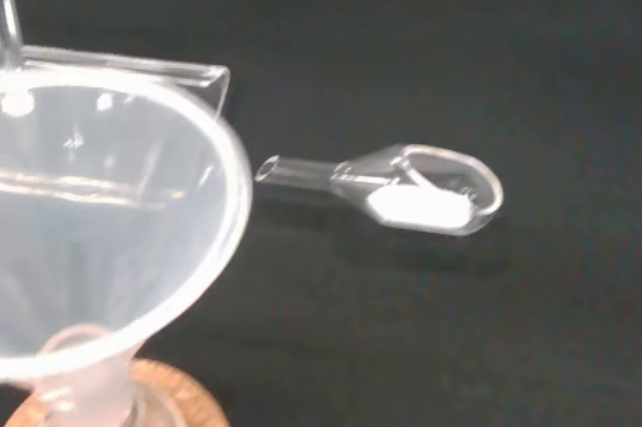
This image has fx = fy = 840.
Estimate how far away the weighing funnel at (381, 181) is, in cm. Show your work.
True size ≈ 10.8 cm
Edge pixels: (264, 164), (503, 200)
Size in pixels = √((503 − 264)² + (200 − 164)²) = 242 px
Depth = focal length × true size / size in pixels = 840 × 10.8 / 242 = 37.5 cm
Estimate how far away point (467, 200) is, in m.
0.376
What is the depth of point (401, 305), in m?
0.353
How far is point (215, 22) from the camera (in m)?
0.487
